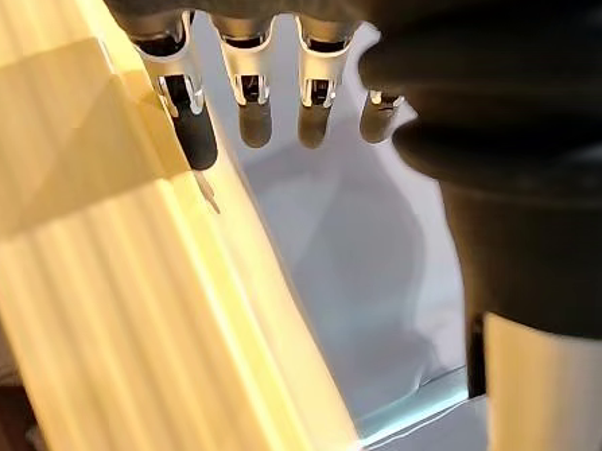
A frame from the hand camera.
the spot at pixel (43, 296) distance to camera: 9.4 centimeters.
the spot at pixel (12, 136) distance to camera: 9.7 centimeters.
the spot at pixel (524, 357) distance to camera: 5.7 centimeters.
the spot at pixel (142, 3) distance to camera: 7.7 centimeters.
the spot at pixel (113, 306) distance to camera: 9.3 centimeters.
